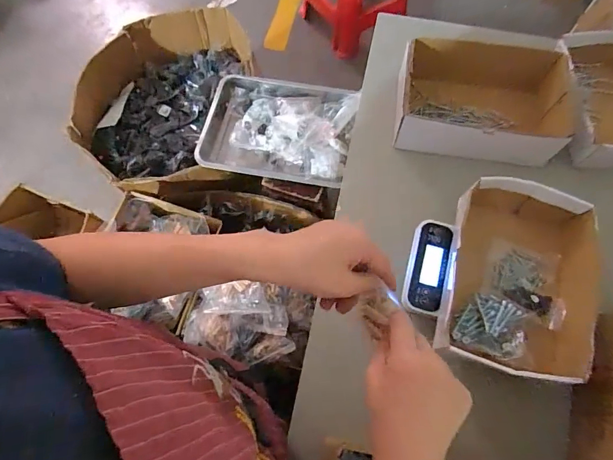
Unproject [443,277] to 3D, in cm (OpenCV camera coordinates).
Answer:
(20.0, 6.9, 57.1)

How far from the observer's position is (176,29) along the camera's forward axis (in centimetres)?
126.8

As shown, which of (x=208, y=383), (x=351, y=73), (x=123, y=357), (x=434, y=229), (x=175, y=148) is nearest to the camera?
(x=123, y=357)

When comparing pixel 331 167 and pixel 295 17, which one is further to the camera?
pixel 295 17

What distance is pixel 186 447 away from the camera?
244 mm

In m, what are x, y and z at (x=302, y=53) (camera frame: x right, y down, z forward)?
(-0.018, -0.850, 1.880)

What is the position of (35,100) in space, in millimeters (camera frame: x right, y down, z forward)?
(-1398, -670, 2014)

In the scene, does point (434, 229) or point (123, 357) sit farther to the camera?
point (434, 229)

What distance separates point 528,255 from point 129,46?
4.223ft

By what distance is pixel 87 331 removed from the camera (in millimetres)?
240

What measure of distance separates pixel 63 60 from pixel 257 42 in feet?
3.28

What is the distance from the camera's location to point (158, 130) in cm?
126.0

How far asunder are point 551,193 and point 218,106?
0.85 meters

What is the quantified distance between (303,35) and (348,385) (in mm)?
1750

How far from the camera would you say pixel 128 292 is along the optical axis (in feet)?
1.26

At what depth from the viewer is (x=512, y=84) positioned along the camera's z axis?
2.219ft

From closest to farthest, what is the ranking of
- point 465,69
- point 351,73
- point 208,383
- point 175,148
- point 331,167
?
point 208,383, point 465,69, point 331,167, point 175,148, point 351,73

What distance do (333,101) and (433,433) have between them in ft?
2.86

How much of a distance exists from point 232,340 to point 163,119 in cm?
78.8

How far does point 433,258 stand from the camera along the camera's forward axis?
22.92 inches

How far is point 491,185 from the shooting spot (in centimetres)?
54.3

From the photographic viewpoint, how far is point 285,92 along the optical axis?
104.5 cm

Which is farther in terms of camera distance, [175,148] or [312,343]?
[175,148]
